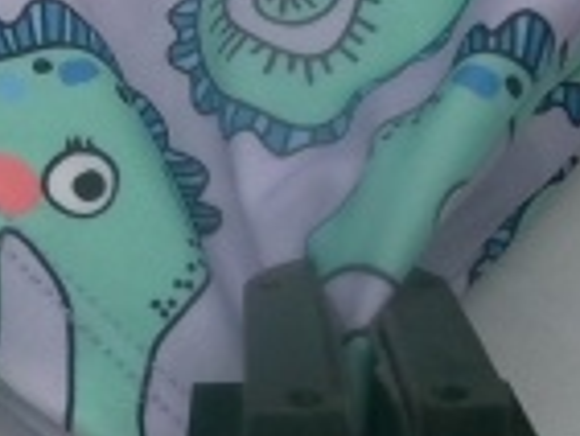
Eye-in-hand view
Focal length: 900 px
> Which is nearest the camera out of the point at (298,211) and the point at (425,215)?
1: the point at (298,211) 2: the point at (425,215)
2
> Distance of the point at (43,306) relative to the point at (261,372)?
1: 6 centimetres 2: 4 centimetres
2
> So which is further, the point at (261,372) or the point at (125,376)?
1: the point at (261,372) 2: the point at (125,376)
2
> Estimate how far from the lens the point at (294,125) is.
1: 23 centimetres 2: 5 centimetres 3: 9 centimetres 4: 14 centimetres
4
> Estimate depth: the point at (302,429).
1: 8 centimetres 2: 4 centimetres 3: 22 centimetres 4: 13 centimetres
1
